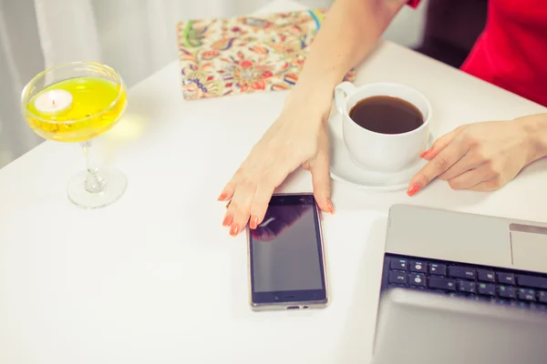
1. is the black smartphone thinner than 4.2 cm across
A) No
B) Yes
A
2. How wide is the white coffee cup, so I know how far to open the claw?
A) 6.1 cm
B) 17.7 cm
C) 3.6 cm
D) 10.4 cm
D
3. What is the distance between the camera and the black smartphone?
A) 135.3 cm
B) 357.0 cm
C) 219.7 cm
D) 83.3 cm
D
